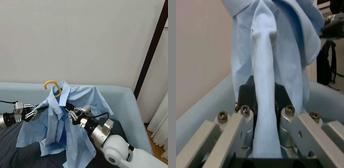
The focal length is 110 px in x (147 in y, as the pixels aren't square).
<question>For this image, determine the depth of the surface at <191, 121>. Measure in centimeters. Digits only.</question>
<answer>51.3</answer>
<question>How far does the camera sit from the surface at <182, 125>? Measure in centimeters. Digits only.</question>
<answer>48.7</answer>
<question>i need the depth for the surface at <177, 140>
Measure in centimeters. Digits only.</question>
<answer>45.9</answer>
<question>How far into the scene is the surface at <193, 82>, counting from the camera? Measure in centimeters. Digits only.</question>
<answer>61.8</answer>
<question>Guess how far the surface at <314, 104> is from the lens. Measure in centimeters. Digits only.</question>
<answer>76.3</answer>
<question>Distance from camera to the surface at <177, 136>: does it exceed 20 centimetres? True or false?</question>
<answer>True.</answer>
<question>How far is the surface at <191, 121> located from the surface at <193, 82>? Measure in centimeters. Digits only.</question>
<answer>18.5</answer>
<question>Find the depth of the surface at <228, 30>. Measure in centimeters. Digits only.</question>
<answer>84.4</answer>
